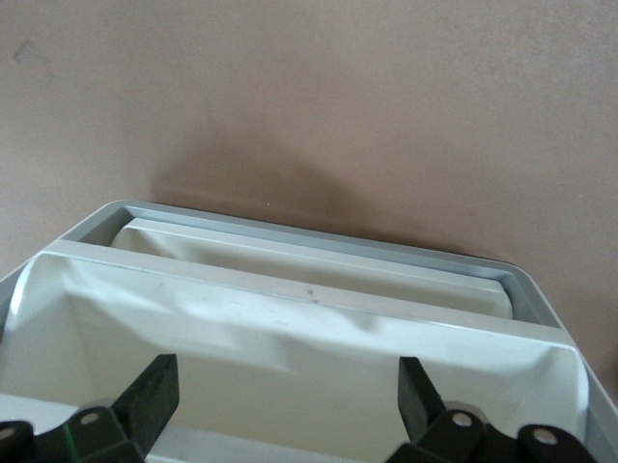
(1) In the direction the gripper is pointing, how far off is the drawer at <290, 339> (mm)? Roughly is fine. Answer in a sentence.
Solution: The approach depth from the fingertips to the drawer at <290, 339> is about 20 mm.
